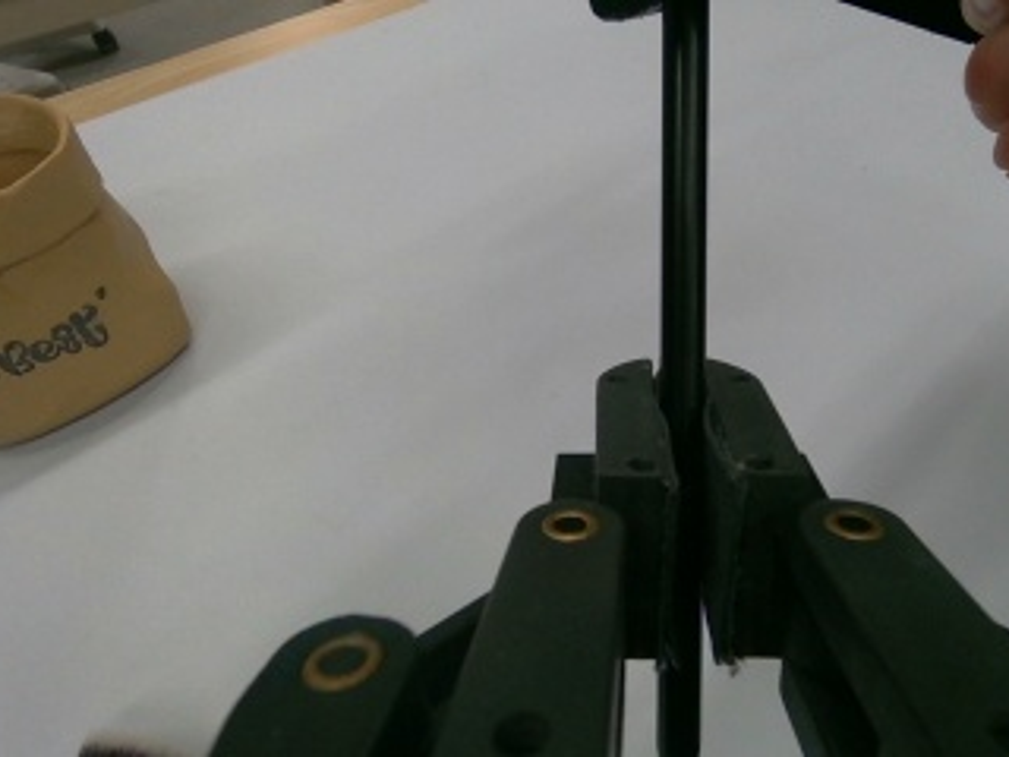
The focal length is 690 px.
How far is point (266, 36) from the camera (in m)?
0.452
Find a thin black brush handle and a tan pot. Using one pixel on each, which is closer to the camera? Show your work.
Thin black brush handle: pixel (682, 417), depth ≈ 9.4 cm
Tan pot: pixel (61, 323), depth ≈ 19.9 cm
Compare the depths: 9.4 < 19.9
Closer to the camera: thin black brush handle
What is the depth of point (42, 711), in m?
0.166
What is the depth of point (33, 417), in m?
0.208
